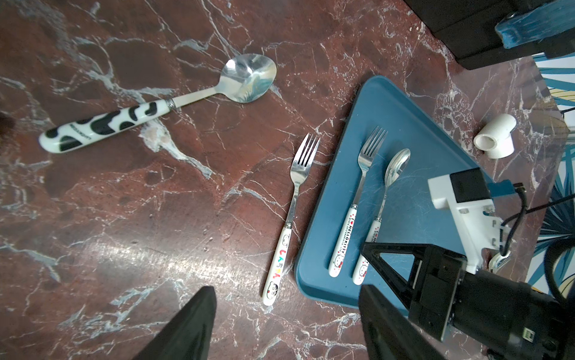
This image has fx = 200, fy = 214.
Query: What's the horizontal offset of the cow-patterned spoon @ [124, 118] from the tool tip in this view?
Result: left by 0.123 m
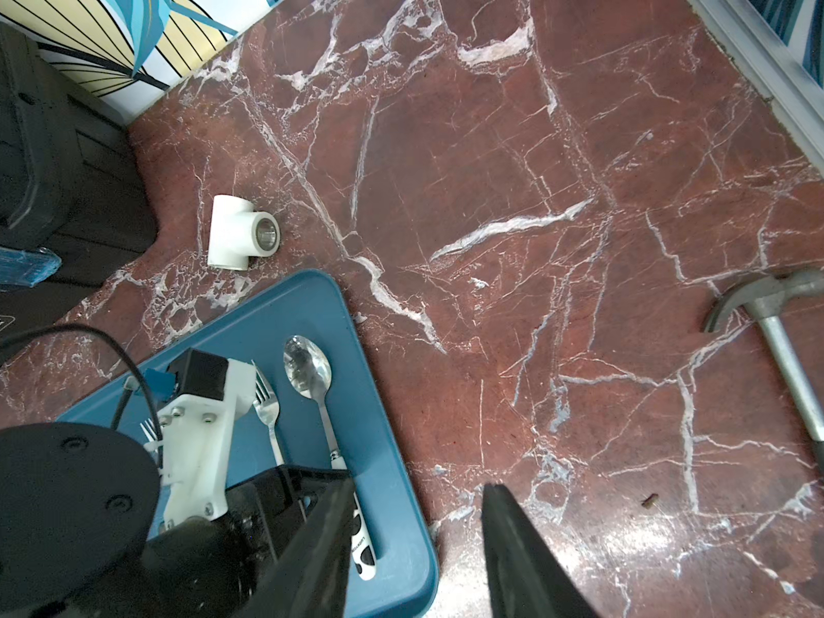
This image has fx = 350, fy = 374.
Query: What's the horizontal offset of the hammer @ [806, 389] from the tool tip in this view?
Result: right by 0.230 m
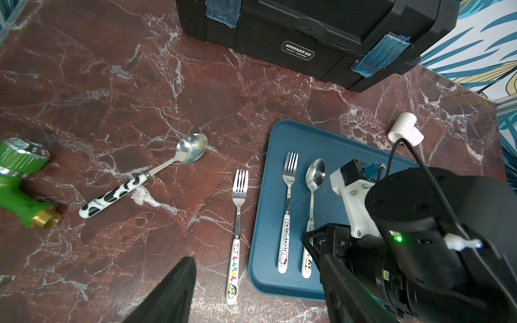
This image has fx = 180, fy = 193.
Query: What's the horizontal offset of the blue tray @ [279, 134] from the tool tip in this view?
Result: right by 0.039 m
